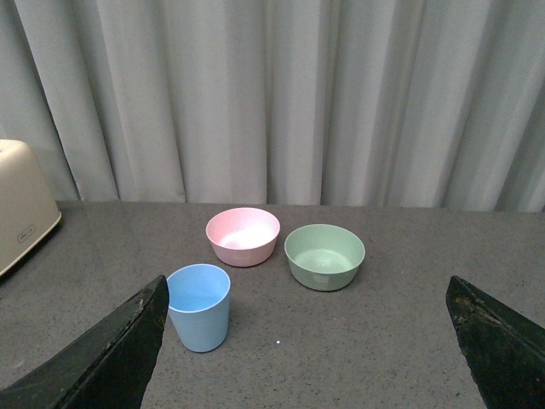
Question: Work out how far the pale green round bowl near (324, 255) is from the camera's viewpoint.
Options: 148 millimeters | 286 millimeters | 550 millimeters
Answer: 550 millimeters

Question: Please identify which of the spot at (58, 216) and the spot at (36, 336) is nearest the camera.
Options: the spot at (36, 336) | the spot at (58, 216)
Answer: the spot at (36, 336)

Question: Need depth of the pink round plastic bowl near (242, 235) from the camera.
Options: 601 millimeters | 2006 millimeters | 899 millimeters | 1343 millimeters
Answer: 601 millimeters

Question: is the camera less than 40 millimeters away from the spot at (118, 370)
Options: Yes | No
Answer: No

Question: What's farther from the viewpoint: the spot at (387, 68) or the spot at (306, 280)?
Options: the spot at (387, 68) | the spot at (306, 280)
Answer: the spot at (387, 68)

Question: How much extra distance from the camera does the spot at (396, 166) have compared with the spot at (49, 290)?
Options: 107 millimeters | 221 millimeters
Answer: 221 millimeters

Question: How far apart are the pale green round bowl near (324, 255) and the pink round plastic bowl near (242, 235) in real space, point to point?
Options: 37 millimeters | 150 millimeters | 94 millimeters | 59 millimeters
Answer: 150 millimeters

